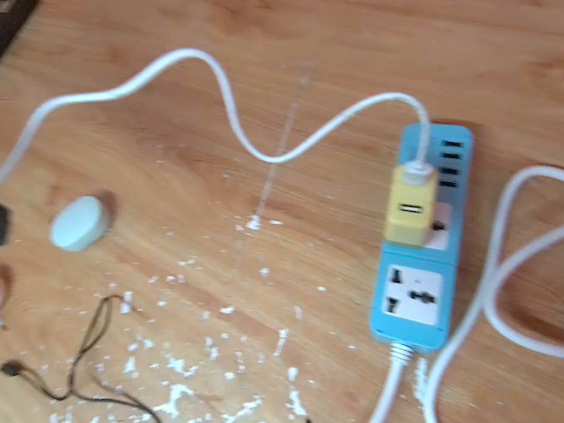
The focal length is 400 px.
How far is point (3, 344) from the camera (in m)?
0.413
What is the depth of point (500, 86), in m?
0.338
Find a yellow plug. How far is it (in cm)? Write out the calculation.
Position in the image: (410, 199)
Opposite edges: (388, 202), (432, 209)
Size in the image = √((432 - 388)² + (209 - 202)²) = 45 px
Actual size ≈ 2.9 cm
Depth = focal length · actual size / size in the image = 400 · 2.9 / 45 = 25.8 cm
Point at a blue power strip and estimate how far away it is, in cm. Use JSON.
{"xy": [410, 315], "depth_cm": 27.3}
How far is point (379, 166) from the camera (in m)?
0.348
